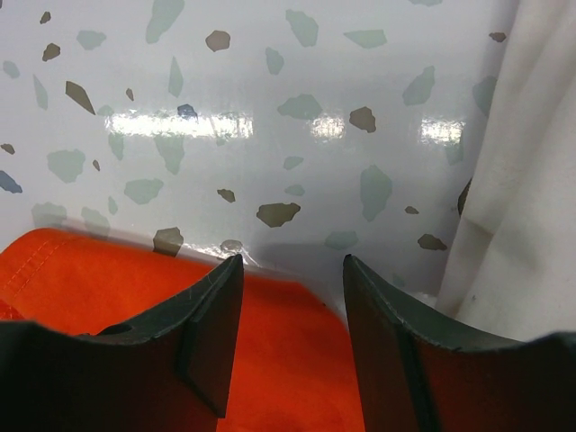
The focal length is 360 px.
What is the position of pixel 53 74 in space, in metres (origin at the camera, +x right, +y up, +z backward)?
(-0.110, 0.067, -0.159)

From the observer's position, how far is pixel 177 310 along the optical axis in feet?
0.28

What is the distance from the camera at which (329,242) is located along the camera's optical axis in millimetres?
152

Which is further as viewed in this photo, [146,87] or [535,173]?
[146,87]

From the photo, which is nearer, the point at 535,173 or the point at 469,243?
the point at 535,173

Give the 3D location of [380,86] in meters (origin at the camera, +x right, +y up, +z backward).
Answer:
(0.032, 0.051, -0.133)

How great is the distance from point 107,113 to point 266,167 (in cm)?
7.8

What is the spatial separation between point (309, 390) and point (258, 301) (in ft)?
0.17

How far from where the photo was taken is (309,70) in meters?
0.14

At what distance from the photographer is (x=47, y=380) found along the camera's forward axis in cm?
3.8

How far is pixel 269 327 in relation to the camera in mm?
165

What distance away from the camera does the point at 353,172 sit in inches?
5.63

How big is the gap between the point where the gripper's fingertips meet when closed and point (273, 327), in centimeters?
3.6

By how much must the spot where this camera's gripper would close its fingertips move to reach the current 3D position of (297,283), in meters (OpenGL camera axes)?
(0.002, -0.010, -0.011)

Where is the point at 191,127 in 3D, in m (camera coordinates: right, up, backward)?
(-0.045, 0.041, -0.152)

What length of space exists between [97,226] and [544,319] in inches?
7.30

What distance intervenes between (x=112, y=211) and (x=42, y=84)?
0.07 metres

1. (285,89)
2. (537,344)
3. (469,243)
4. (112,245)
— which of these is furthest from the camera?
(112,245)

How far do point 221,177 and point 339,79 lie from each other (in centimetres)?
6.4

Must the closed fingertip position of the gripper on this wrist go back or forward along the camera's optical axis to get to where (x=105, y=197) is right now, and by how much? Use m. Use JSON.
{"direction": "forward", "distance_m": 0.020}

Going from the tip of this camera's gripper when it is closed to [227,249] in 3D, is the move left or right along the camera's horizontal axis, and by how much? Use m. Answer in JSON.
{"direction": "left", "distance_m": 0.030}

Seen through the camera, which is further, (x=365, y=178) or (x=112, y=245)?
(x=112, y=245)

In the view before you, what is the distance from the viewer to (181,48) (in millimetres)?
144

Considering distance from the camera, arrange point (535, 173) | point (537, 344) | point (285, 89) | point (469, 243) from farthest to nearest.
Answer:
point (285, 89) → point (469, 243) → point (535, 173) → point (537, 344)

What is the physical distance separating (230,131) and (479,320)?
0.12m

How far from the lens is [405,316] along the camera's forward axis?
0.273 ft

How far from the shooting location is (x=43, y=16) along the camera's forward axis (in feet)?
0.50
